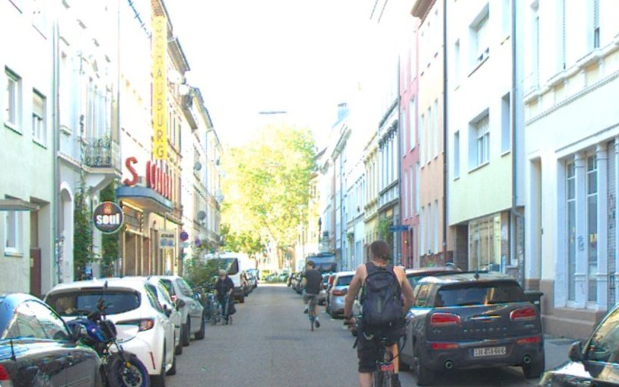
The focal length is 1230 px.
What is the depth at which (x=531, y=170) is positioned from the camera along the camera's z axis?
2869 centimetres

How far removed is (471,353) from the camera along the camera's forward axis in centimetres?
1602

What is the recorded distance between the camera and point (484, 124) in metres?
35.4

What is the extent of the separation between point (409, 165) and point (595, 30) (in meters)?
30.8

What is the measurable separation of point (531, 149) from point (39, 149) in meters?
12.4

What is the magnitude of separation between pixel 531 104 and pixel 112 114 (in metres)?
21.5

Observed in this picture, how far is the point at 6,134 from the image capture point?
2798 centimetres

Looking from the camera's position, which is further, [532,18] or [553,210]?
[532,18]

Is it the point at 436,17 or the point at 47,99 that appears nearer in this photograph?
the point at 47,99

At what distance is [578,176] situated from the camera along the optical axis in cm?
2430

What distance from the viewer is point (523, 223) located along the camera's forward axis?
29.1m

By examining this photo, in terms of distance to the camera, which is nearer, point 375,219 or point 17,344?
point 17,344

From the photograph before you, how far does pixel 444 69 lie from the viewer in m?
42.1

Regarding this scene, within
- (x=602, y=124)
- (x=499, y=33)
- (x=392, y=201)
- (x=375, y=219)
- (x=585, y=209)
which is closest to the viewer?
(x=602, y=124)

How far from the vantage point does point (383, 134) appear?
67946 mm

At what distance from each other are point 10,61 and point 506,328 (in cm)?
1592

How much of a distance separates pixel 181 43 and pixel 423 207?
28.8m

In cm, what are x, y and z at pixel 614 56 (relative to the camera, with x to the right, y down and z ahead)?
(549, -236, 2196)

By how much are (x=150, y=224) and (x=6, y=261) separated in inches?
1200

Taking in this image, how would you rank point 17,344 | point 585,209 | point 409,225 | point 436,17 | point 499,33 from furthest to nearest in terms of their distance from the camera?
1. point 409,225
2. point 436,17
3. point 499,33
4. point 585,209
5. point 17,344

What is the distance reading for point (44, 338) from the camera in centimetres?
997

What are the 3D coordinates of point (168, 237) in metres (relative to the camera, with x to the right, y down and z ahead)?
(-7.40, 2.25, 65.41)

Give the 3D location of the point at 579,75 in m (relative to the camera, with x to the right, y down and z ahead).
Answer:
(5.36, -2.23, 24.28)
